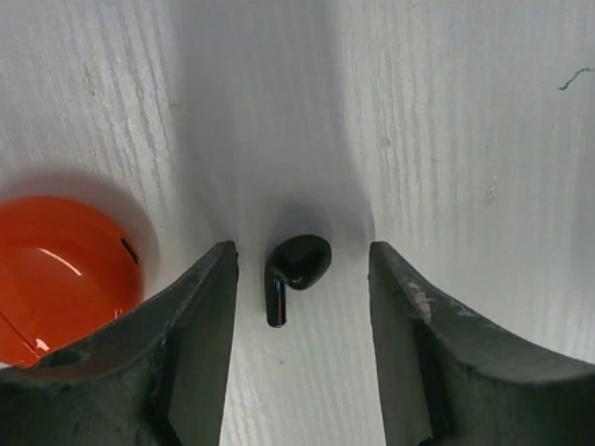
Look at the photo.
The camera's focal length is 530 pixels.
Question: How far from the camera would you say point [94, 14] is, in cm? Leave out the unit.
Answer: 11.8

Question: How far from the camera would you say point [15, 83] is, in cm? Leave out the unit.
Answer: 12.4

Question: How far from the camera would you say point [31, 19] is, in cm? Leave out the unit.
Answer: 11.7

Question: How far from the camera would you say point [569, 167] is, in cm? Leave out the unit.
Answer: 14.5

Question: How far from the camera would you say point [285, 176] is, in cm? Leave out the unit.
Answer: 14.1

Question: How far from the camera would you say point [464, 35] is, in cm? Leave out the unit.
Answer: 12.5

